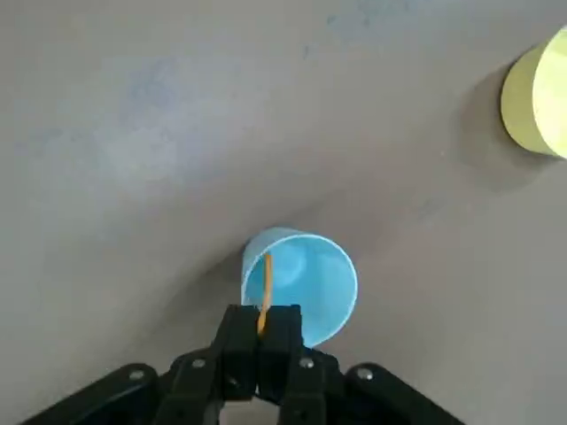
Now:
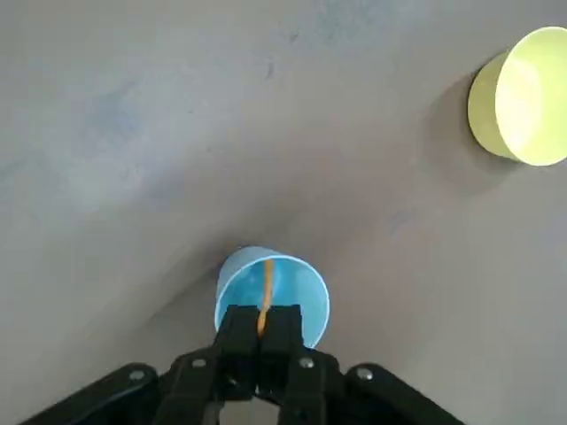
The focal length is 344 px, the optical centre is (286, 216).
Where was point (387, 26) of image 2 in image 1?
[422, 16]
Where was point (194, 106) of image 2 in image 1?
[229, 87]
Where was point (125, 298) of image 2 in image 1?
[150, 275]
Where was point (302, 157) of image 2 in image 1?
[332, 143]
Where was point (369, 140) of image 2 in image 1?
[400, 130]
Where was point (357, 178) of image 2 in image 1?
[386, 167]
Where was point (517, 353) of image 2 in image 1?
[545, 361]
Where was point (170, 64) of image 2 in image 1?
[208, 44]
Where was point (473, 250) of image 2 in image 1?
[502, 248]
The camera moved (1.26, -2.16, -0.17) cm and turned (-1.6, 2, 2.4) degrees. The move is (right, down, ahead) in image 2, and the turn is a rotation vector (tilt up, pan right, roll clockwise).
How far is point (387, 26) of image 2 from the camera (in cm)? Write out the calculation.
In image 1: (422, 16)
Lens distortion: small
With the camera's turn undone = (422, 16) rotated by (1.6, -2, -2.4) degrees = (402, 0)
Disparity in y = 0 − 26 = -26 px
Pixels from centre = 0 − 216 = -216 px
Depth = (focal length × move down − pixels from centre × move ahead) ÷ disparity = (344 × (-2.16) − (-216) × (-0.17)) ÷ (-26) = (-743.04 − 36.72) ÷ (-26) = -779.76 ÷ (-26) = 30.0 cm
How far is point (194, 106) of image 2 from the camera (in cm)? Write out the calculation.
In image 1: (229, 87)
Lens distortion: small
With the camera's turn undone = (229, 87) rotated by (1.6, -2, -2.4) degrees = (210, 78)
Disparity in y = 78 − 106 = -28 px
Pixels from centre = 78 − 216 = -138 px
Depth = (focal length × move down − pixels from centre × move ahead) ÷ disparity = (344 × (-2.16) − (-138) × (-0.17)) ÷ (-28) = (-743.04 − 23.46) ÷ (-28) = -766.5 ÷ (-28) = 27.4 cm
